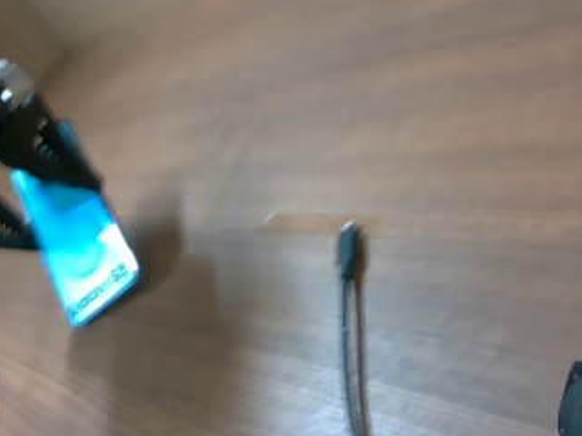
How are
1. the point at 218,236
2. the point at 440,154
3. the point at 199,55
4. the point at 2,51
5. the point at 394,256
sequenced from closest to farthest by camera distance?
1. the point at 394,256
2. the point at 440,154
3. the point at 218,236
4. the point at 199,55
5. the point at 2,51

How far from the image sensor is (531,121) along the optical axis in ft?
1.020

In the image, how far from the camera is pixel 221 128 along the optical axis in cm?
50.0

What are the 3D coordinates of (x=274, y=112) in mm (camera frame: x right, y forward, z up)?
(-13, 468, 85)

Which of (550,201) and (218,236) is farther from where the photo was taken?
(218,236)

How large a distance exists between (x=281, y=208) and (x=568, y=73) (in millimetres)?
183

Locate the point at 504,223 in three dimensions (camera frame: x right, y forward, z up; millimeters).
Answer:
(100, 280, -2)

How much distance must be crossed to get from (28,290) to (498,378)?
40.7 centimetres

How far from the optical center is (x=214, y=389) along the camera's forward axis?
0.317 m

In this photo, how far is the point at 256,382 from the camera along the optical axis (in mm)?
304

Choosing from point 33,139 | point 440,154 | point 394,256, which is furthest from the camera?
point 33,139

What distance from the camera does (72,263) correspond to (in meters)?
0.412

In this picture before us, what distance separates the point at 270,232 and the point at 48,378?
7.36 inches

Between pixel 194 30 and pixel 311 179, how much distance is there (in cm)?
40.1

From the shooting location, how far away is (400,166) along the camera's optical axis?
0.344 meters

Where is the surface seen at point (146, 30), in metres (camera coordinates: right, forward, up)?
(-0.204, 0.814, 0.266)

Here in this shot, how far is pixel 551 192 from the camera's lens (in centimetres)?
27.6

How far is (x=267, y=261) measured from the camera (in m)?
0.357

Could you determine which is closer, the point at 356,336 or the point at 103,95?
the point at 356,336

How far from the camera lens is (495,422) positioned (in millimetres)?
229

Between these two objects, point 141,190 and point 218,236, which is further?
point 141,190

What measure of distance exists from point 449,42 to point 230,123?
0.630 ft

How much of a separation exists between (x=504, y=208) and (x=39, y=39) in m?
0.935
